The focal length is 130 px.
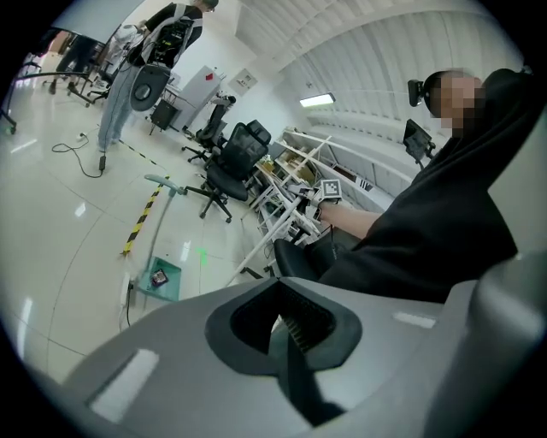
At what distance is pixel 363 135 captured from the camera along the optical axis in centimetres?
227.0

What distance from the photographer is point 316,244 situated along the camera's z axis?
125.3cm

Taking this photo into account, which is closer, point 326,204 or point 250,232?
point 326,204

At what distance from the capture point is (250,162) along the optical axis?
159.2 centimetres

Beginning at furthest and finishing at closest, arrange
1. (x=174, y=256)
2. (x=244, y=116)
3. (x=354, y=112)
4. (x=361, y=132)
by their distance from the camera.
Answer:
1. (x=244, y=116)
2. (x=361, y=132)
3. (x=354, y=112)
4. (x=174, y=256)

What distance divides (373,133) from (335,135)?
100.6 cm

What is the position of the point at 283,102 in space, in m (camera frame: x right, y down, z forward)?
(0.210, -3.217, 2.933)

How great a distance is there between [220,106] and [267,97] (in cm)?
192.6

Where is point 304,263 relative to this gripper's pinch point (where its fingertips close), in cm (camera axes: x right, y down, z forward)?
(24.6, 35.9, 97.6)

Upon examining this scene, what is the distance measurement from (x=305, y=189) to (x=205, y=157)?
2429 millimetres

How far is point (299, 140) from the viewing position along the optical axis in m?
3.15

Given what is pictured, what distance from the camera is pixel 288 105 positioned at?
3047mm

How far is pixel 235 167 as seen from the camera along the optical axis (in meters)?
1.55

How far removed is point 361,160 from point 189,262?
234.6cm

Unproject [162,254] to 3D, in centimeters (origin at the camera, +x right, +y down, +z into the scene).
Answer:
(-78.5, 26.6, 70.9)

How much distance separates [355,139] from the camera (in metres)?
2.36

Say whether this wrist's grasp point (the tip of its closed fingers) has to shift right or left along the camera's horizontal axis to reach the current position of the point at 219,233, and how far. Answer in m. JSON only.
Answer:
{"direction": "left", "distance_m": 0.628}

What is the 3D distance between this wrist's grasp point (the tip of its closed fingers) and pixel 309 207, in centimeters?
36.2

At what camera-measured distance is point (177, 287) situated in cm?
64.7

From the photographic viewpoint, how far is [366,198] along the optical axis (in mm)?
1316

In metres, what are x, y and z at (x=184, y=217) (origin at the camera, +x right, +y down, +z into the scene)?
(-0.881, 0.013, 1.090)

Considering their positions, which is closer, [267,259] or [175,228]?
[175,228]

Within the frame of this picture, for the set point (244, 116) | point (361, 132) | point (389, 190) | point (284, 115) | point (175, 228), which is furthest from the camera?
point (284, 115)

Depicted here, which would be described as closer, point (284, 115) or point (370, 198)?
point (370, 198)

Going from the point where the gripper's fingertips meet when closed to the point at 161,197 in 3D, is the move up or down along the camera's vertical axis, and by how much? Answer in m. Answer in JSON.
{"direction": "up", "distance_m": 0.238}

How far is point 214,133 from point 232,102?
1.911 feet

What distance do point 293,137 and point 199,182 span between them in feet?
9.45
